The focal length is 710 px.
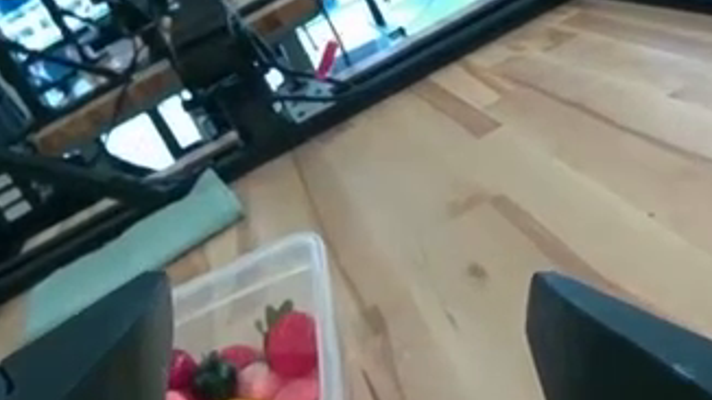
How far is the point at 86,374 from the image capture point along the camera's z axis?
70mm

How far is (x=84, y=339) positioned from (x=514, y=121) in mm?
528

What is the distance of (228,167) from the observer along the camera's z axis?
75.3cm

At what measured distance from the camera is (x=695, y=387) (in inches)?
2.91

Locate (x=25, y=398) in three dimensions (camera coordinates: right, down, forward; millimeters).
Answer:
(-31, 18, 64)

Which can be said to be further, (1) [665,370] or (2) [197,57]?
(2) [197,57]

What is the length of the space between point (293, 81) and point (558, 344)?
0.712 meters

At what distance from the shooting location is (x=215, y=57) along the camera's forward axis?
68.4 centimetres

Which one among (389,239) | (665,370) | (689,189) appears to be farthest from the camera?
(389,239)

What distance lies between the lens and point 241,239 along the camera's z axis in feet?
2.017

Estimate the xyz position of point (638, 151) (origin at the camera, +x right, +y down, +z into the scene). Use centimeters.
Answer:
(17.5, -3.0, 45.6)

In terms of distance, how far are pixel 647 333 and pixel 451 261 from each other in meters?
0.357

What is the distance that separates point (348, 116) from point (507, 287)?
16.07 inches

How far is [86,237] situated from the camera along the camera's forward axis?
0.755 m

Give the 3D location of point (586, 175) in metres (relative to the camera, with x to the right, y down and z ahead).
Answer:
(0.143, -0.015, 0.457)

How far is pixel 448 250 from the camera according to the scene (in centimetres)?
45.4

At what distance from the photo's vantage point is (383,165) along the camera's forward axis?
2.014 feet

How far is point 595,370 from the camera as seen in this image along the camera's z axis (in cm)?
9.2

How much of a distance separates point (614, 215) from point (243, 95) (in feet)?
1.404

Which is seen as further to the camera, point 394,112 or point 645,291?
point 394,112

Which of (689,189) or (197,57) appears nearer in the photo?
(689,189)

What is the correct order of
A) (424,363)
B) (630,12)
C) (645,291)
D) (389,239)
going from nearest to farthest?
(645,291) → (424,363) → (389,239) → (630,12)
